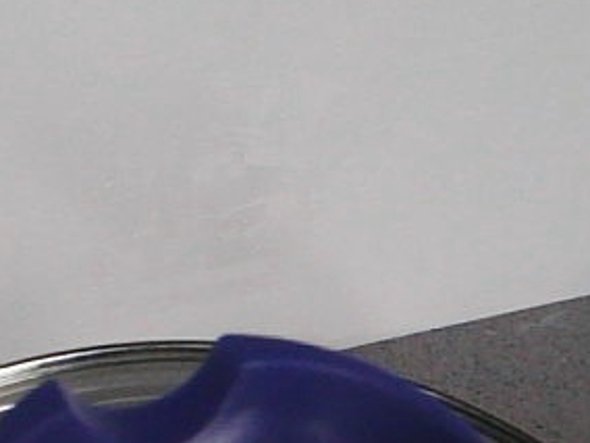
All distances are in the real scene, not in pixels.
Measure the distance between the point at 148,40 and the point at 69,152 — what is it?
0.048m

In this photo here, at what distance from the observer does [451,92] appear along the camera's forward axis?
1.369ft

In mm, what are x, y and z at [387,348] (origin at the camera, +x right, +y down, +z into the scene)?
(41, 57, 457)

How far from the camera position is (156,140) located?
1.215 ft

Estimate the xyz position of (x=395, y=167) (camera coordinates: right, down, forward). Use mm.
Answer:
(41, -22, 420)

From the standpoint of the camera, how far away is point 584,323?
0.486 metres

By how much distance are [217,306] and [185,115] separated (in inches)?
3.31

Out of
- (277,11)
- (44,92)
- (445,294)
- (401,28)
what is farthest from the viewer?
(445,294)

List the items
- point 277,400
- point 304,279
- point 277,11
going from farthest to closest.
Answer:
point 304,279, point 277,11, point 277,400

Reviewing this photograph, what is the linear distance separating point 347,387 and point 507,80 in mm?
324

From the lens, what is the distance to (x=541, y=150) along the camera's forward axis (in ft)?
1.477

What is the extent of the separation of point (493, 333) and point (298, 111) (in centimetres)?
15.3

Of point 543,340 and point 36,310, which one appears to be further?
point 543,340

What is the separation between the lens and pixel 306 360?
12.4 centimetres

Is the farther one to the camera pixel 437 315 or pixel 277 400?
pixel 437 315

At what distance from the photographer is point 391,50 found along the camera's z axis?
0.398 m

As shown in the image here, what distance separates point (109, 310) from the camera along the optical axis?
0.393m

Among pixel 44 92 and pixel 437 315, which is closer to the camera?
pixel 44 92

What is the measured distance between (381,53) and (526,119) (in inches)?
3.17

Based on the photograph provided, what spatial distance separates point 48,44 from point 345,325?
0.597 feet

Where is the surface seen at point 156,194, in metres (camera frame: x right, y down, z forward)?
(-0.052, -0.010, 0.380)

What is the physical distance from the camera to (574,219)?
1.567 ft

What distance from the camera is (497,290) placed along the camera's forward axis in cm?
47.6
